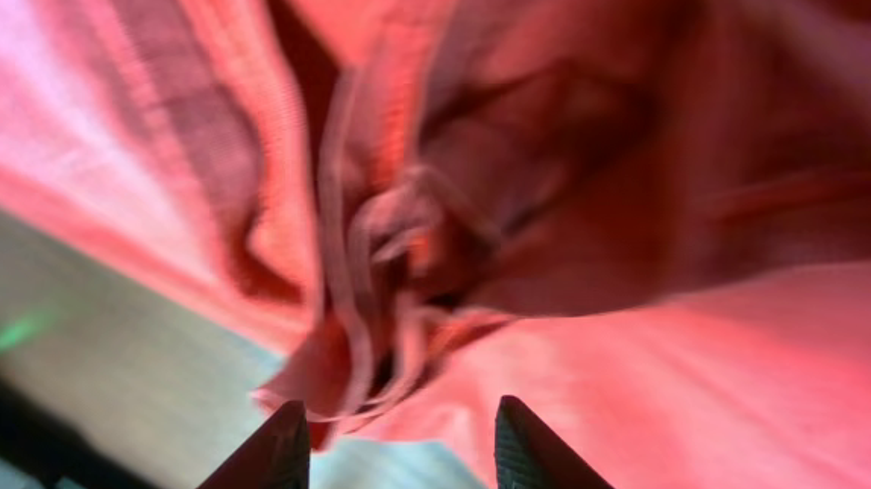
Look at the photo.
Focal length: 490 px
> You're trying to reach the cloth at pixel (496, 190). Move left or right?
right
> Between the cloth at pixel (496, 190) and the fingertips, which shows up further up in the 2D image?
the cloth at pixel (496, 190)
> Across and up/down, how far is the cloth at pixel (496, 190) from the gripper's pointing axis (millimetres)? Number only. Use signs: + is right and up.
22, 39
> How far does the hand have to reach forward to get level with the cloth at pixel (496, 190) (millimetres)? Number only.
34
